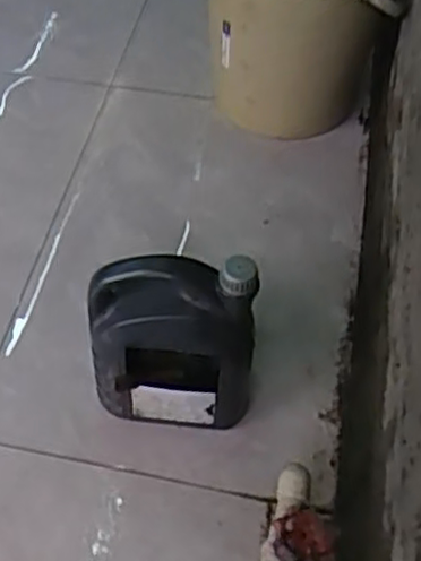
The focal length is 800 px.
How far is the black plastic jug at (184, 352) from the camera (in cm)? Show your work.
Edge pixels: (175, 254), (175, 424)
Actual size ≈ 22.2 cm
Size in the image = 424 - 254 = 170 px
Distance = focal length * actual size / size in the image = 800 * 22.2 / 170 = 104.5 cm
